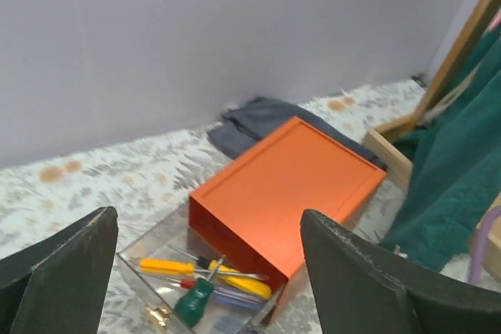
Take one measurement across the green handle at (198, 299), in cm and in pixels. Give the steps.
True size ~ 5.0 cm
Opposite edges: (181, 319), (212, 285)
Apparent size = sqrt((212 - 181)**2 + (319 - 285)**2) = 46 px
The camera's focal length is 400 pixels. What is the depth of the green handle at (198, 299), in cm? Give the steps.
Depth = focal length * true size / apparent size = 400 * 5.0 / 46 = 43.5 cm
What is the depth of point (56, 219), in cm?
64.0
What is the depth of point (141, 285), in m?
0.46
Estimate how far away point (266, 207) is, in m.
0.51
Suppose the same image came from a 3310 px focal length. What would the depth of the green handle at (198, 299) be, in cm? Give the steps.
Depth = focal length * true size / apparent size = 3310 * 5.0 / 46 = 359.8 cm
